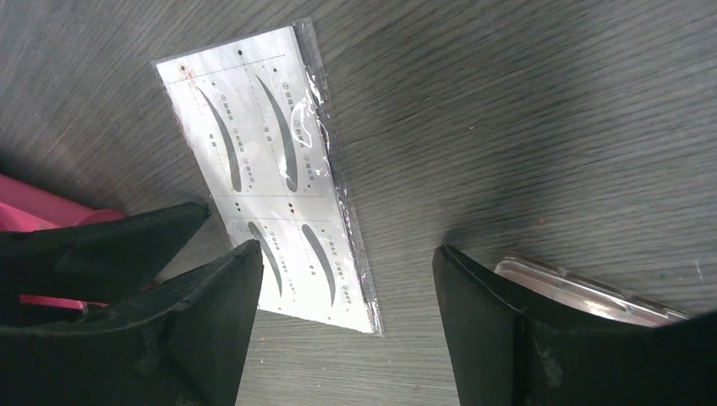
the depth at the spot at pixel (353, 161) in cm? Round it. 15 centimeters.
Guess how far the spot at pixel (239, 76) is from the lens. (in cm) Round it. 15 centimeters.
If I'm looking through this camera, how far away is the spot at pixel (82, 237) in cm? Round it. 17 centimeters.
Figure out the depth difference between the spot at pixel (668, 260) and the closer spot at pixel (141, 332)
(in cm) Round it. 5 centimeters.
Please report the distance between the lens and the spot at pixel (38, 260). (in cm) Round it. 16 centimeters.
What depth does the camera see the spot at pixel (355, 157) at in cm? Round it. 15 centimeters.
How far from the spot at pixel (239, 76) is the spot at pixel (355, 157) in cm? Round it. 6 centimeters.
